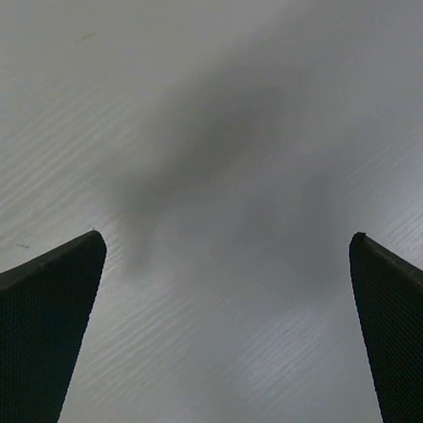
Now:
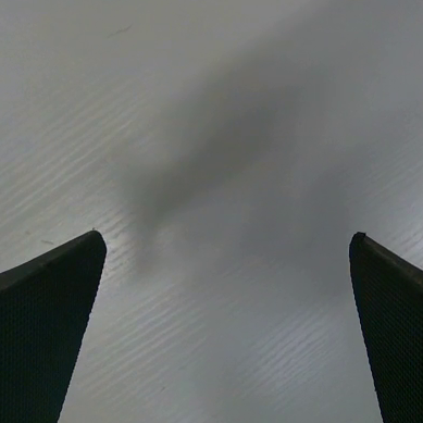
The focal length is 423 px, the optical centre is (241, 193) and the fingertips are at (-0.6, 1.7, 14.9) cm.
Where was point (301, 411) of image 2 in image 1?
[293, 408]
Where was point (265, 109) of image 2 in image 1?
[249, 110]
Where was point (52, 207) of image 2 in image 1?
[26, 211]
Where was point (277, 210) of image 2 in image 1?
[265, 207]
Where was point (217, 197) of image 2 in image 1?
[205, 196]
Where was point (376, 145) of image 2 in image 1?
[358, 141]
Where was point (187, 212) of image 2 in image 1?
[175, 211]
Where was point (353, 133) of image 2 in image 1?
[335, 130]
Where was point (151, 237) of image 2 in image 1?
[140, 237]
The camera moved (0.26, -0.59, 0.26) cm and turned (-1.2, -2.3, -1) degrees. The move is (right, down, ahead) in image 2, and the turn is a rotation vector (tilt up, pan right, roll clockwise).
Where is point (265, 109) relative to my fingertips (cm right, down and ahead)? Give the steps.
In image 1: (249, 110)
Lens distortion: small
Corrected for the turn = (249, 110) rotated by (1.2, 2.3, 1) degrees = (268, 101)
Shift in y = 101 - 109 = -8 px, too small to triangulate
Depth by eye ≈ 23.2 cm
Right of the camera = (x - centre x) × depth / focal length = (265 - 241) × 23.2 / 423 = 1.3 cm
Down from the camera = (y - centre y) × depth / focal length = (109 - 193) × 23.2 / 423 = -4.6 cm
Offset = (right, down, depth) - fingertips = (1.3, -4.6, 23.2) - (-0.6, 1.7, 14.9) = (1.9, -6.3, 8.3) cm
Between the fingers? no
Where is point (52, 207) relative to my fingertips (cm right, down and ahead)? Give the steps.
In image 1: (26, 211)
Lens distortion: small
Corrected for the turn = (26, 211) rotated by (1.2, 2.3, 1) degrees = (47, 198)
Shift in y = 198 - 207 = -9 px, too small to triangulate
Depth by eye ≈ 22.5 cm
Right of the camera = (x - centre x) × depth / focal length = (52 - 241) × 22.5 / 423 = -10.1 cm
Down from the camera = (y - centre y) × depth / focal length = (207 - 193) × 22.5 / 423 = 0.7 cm
Offset = (right, down, depth) - fingertips = (-10.1, 0.7, 22.5) - (-0.6, 1.7, 14.9) = (-9.5, -1.0, 7.6) cm
Between the fingers? no
